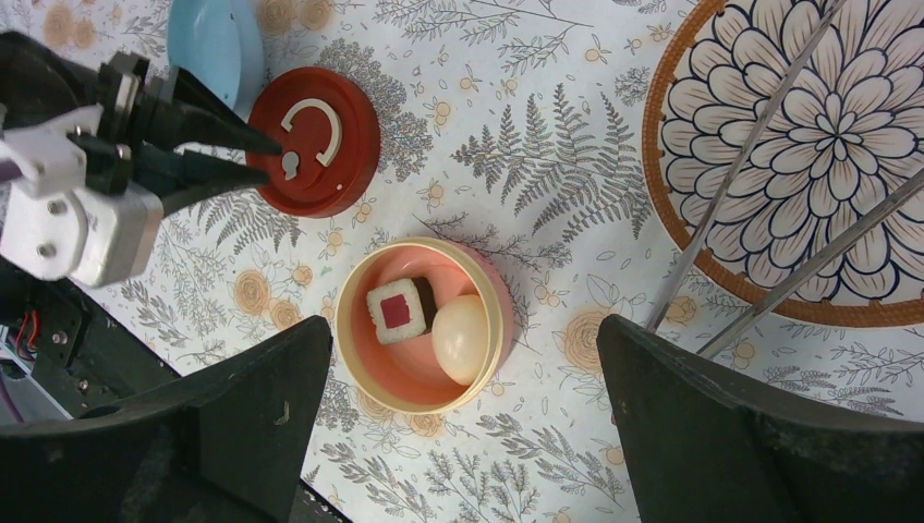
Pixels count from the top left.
1. Which is nearer the gripper, the white egg near (460, 321) or the salmon-pink bowl near (396, 371)? Tell me briefly.
The white egg.
2. What is the forward (approach-axis) distance from the jaw tips to the patterned dish near (838, 149)? Answer in a sentence.
The patterned dish near (838, 149) is 13.2 cm ahead.
3. Checking alignment with the red lid near (309, 100): does the arm go left or right? Tell me briefly.
My answer: left.
4. Determine whether the patterned dish near (838, 149) is positioned to the right of the gripper in the frame.
yes
5. The red lid near (309, 100) — how far ahead of the fingertips along the approach axis? Tell me briefly.
Roughly 24.7 cm ahead of the tips.
